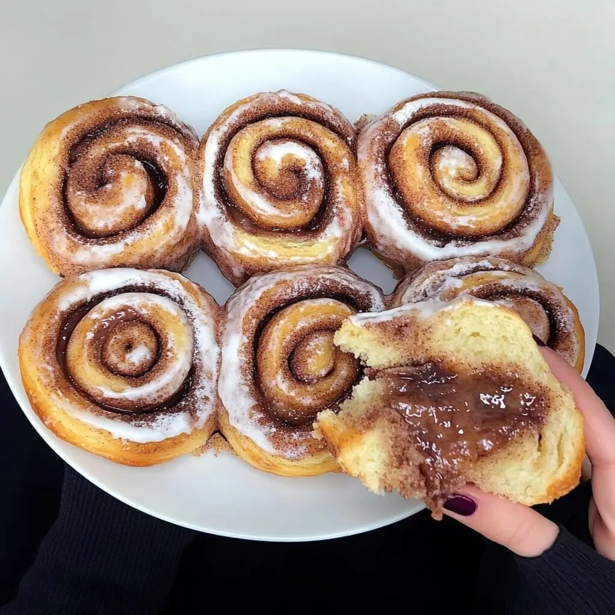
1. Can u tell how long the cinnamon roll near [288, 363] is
95 millimeters
